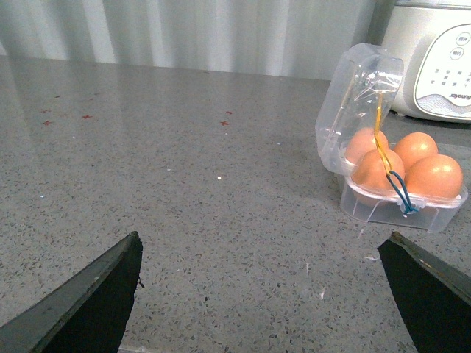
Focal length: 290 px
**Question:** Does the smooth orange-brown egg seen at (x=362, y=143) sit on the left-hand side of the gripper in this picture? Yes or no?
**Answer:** no

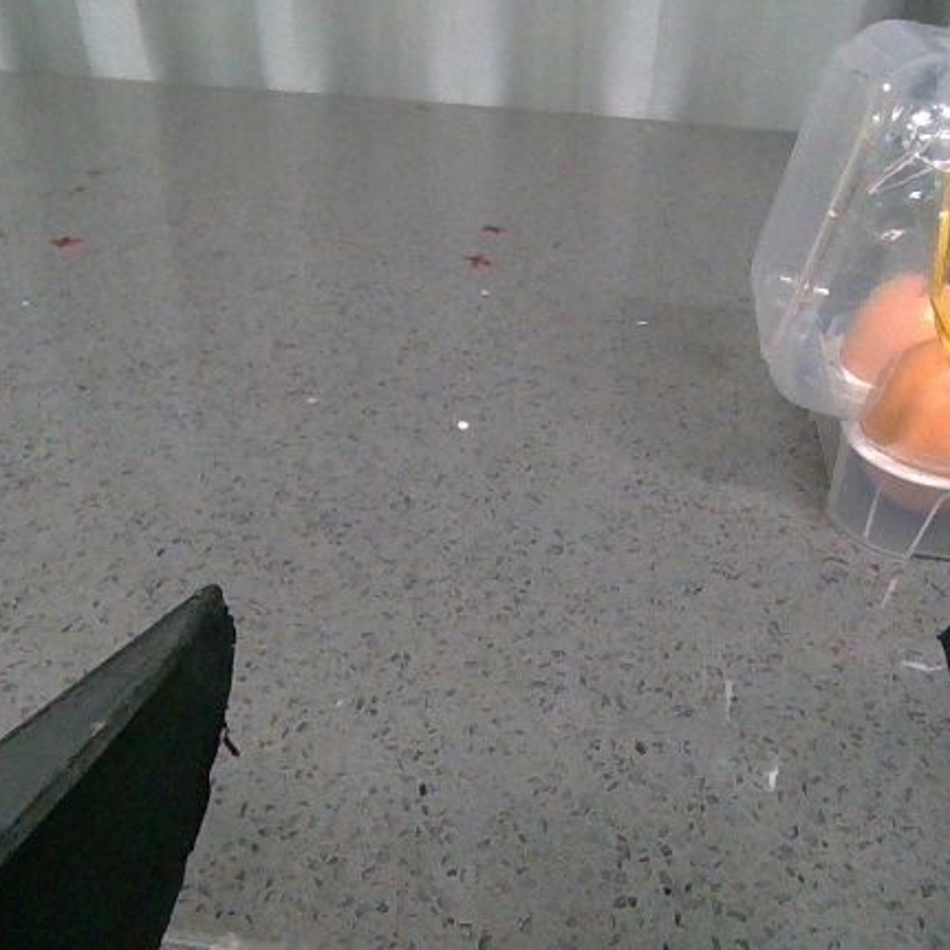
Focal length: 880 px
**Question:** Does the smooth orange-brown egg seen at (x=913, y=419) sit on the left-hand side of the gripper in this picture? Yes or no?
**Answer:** no

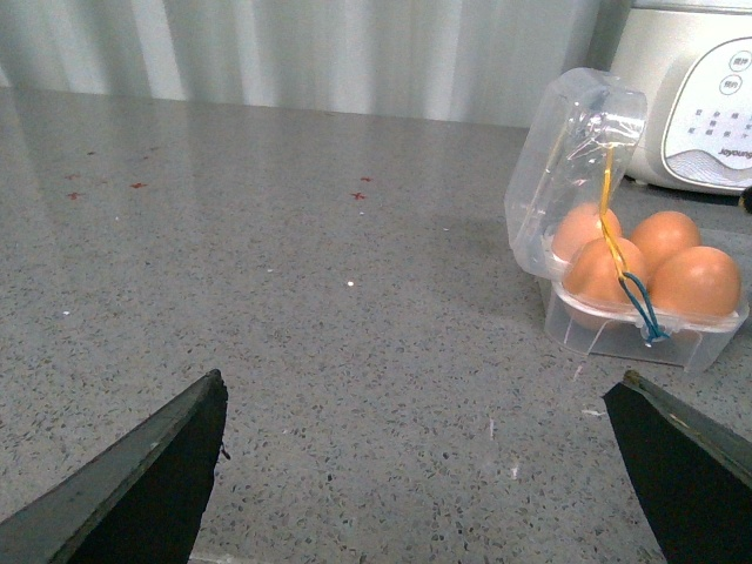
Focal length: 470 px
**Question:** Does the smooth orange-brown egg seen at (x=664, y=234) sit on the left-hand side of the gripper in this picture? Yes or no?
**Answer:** no

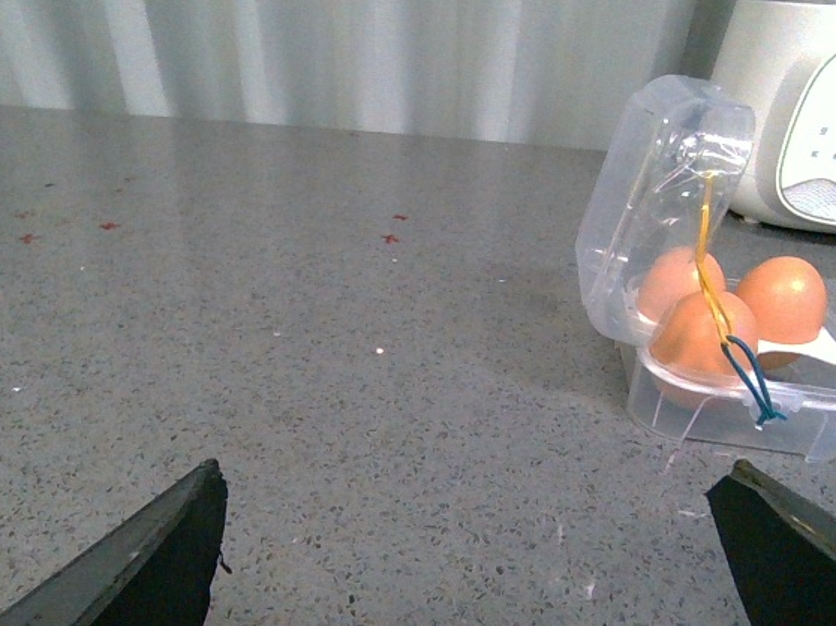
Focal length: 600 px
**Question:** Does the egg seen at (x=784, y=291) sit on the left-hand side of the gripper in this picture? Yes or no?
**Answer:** no

